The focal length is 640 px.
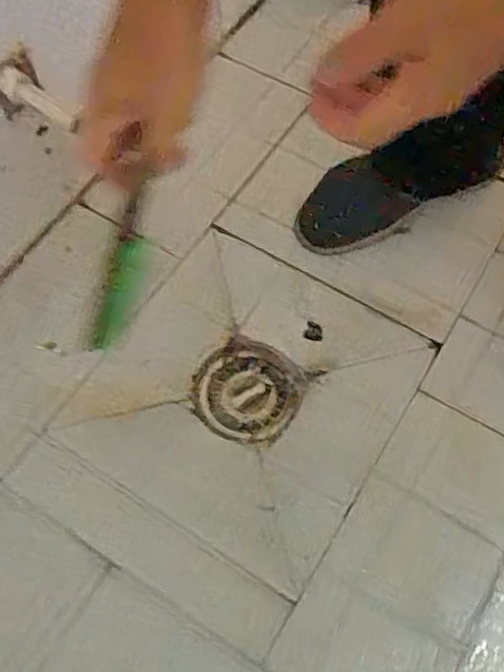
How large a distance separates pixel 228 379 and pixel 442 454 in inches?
9.31

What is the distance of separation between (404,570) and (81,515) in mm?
316

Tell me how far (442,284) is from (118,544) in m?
0.452

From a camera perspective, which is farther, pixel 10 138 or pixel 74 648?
pixel 10 138

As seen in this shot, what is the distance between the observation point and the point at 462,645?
0.559 metres

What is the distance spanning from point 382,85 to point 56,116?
1.482 ft

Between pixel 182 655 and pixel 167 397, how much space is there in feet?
0.815

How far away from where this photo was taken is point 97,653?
591mm

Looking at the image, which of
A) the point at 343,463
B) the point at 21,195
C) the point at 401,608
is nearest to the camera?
the point at 401,608

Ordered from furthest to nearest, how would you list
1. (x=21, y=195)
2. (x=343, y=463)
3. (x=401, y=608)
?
(x=21, y=195) → (x=343, y=463) → (x=401, y=608)

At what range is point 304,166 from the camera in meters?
0.795

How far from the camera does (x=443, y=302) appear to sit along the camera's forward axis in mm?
727

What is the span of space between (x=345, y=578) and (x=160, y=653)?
0.590ft

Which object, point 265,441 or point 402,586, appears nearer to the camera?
point 402,586

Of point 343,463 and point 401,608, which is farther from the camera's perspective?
point 343,463

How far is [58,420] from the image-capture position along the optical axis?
67.7cm

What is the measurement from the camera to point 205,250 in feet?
2.496

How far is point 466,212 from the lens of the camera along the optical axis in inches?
30.18

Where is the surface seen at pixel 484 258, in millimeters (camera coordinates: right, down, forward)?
(273, -90, 739)

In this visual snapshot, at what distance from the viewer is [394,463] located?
640 millimetres

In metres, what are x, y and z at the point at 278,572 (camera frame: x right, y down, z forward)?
(0.025, 0.218, 0.595)

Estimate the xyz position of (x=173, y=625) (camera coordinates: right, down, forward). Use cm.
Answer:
(-7.2, 26.5, 59.5)

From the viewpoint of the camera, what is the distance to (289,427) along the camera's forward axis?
2.193 ft
